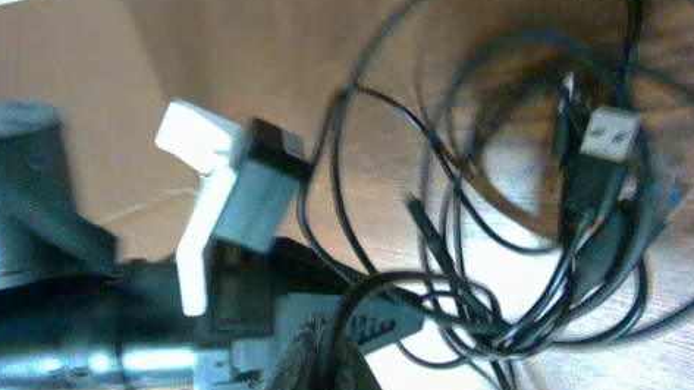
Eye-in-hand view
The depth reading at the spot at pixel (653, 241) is 17.2 cm.
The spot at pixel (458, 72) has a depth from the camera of 21.8 cm.
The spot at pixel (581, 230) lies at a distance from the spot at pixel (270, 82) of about 30.5 cm.
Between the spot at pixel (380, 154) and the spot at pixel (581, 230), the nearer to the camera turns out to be the spot at pixel (581, 230).
